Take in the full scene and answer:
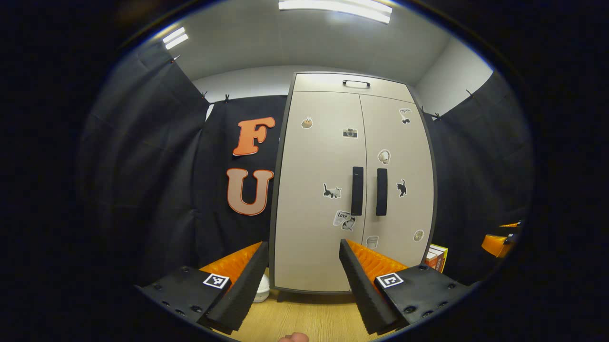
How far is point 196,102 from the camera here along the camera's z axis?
0.753m

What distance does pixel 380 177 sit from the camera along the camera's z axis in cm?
36.2

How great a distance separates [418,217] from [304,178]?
370 mm

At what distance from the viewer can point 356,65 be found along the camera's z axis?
4.977ft

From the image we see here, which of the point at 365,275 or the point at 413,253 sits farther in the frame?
the point at 413,253

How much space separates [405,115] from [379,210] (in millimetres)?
387

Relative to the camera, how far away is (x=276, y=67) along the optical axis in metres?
1.643

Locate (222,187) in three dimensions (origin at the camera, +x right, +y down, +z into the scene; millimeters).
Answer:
(-525, 102, 880)

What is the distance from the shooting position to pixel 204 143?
85.4 cm

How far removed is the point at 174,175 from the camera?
0.624 metres

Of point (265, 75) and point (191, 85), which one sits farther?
point (265, 75)

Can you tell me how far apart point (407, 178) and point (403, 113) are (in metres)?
0.267

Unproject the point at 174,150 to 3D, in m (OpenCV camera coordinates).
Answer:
(-0.726, -0.148, 0.613)

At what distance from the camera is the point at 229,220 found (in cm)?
86.4

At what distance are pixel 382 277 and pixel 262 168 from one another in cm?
88.6

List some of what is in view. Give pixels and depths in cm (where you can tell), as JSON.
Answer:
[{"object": "small white lidded cup", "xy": [261, 288]}, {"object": "pale shoe cabinet", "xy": [351, 180], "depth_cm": 39.2}]

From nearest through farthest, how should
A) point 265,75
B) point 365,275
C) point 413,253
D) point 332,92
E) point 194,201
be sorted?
point 365,275 < point 413,253 < point 332,92 < point 194,201 < point 265,75

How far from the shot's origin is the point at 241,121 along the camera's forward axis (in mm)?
965
